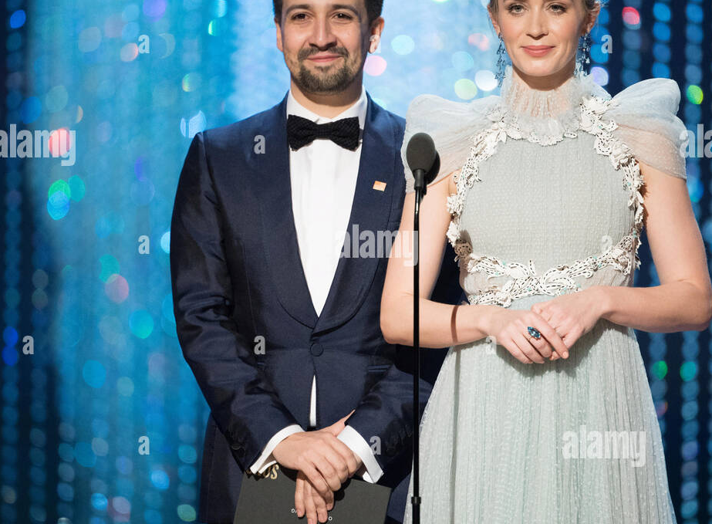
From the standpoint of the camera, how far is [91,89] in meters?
2.85

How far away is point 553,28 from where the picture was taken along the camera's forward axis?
2.16 m

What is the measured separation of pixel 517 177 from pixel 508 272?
0.21 m

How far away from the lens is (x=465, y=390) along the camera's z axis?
7.05 ft

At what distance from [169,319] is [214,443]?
0.54 meters

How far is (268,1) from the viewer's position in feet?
9.15

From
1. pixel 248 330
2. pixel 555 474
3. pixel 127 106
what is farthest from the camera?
pixel 127 106

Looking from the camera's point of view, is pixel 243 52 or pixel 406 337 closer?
pixel 406 337

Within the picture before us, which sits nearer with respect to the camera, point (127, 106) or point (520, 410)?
point (520, 410)

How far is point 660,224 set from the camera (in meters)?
2.12

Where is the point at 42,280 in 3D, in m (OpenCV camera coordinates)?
(-0.94, 0.06, 2.90)

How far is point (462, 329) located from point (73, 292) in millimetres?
1316

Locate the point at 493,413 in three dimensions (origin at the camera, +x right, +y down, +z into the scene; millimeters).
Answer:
(301, 332, 2099)

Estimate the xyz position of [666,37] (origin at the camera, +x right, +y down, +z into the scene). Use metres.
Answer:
(0.89, -0.64, 2.75)

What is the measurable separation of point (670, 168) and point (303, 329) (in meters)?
0.93

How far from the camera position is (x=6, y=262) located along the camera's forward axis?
2936 mm

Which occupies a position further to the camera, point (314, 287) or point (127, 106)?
point (127, 106)

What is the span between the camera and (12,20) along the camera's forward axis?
2.90 meters

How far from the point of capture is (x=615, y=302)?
6.64 ft

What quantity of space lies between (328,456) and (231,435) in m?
0.26

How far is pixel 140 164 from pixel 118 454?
0.87m

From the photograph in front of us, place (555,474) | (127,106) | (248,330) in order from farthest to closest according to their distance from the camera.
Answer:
1. (127,106)
2. (248,330)
3. (555,474)

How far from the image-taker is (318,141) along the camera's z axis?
2500 millimetres
